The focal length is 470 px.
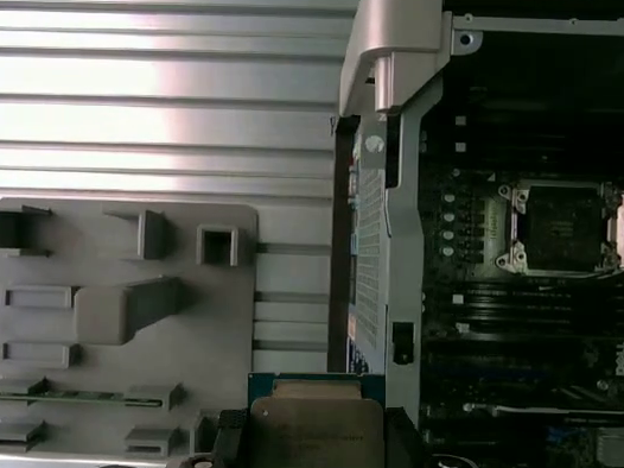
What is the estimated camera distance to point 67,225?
0.38 metres

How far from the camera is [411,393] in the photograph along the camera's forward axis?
0.717ft

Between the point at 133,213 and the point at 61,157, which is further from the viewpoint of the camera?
the point at 61,157

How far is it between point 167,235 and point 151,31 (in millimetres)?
175

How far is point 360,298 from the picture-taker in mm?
316

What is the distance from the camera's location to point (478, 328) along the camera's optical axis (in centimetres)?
37.0

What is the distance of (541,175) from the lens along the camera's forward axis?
0.38 meters

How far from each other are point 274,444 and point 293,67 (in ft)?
1.06

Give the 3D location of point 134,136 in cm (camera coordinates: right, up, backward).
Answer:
(-14.9, 8.2, -39.0)

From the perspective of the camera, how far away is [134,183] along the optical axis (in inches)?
15.29

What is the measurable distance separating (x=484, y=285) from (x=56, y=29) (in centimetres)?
41.4

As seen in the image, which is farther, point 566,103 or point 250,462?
point 566,103

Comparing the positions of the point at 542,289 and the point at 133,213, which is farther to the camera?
the point at 542,289

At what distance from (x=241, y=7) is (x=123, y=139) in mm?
150

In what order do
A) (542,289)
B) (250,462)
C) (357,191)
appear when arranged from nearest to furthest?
(250,462)
(357,191)
(542,289)

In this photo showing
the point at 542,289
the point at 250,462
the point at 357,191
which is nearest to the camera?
the point at 250,462

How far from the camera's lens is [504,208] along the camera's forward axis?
37.5 cm

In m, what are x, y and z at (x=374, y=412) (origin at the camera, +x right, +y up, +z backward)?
(0.020, -0.057, -0.149)

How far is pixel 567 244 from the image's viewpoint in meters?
0.38

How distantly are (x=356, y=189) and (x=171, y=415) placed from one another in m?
0.23

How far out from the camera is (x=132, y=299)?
249 millimetres

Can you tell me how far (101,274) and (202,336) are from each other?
97mm

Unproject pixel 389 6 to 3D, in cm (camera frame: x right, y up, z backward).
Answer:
(3.7, 10.7, -22.6)
